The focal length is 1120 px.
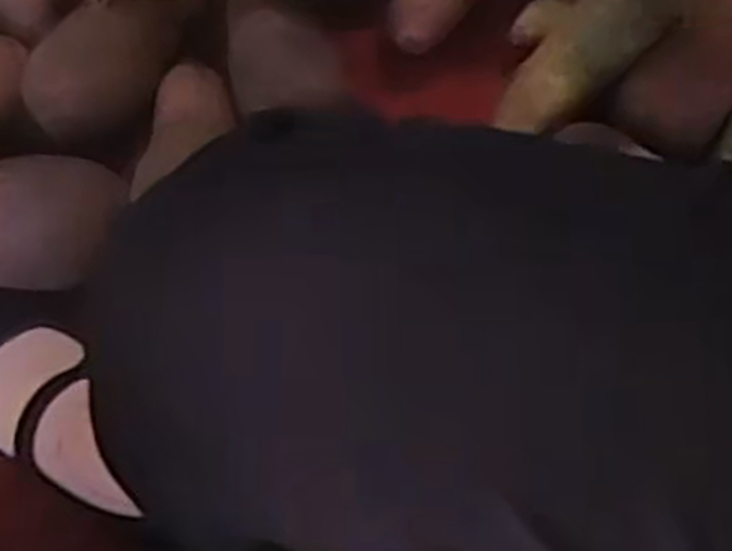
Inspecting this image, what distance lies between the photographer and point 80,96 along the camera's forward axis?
71.9 cm

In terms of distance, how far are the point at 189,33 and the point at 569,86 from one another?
0.843 ft

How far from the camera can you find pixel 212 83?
72.4 cm

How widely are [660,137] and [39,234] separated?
39.6cm

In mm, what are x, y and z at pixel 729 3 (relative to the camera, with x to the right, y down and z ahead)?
(235, -175, 708)

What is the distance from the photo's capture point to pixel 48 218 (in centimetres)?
67.4

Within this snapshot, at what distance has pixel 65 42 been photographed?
0.712 meters

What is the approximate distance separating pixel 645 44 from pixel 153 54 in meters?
0.325

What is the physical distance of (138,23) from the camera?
2.399 ft

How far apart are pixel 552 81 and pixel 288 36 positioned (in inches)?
6.89

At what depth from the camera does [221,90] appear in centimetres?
72.2

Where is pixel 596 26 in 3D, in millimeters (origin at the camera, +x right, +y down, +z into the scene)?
(150, -162, 718)

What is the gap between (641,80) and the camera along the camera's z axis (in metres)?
0.722

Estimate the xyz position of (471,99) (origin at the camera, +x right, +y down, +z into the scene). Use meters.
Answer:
(0.074, -0.124, 0.780)

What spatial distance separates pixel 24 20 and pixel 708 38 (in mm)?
455

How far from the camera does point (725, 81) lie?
71.8 cm

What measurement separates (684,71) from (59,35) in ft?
1.330

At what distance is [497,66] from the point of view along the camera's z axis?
0.800m
